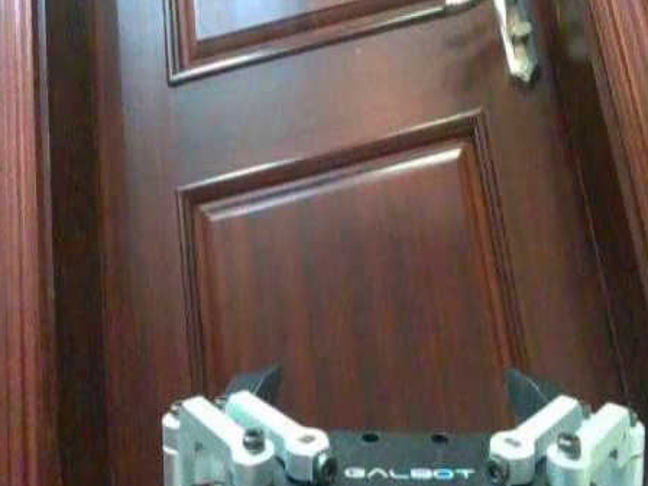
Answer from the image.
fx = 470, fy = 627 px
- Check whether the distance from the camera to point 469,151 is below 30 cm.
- no
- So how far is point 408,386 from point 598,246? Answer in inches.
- 10.9 in
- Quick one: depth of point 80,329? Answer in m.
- 0.615 m
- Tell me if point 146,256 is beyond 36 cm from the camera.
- yes
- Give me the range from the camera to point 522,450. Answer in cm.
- 12.2 cm
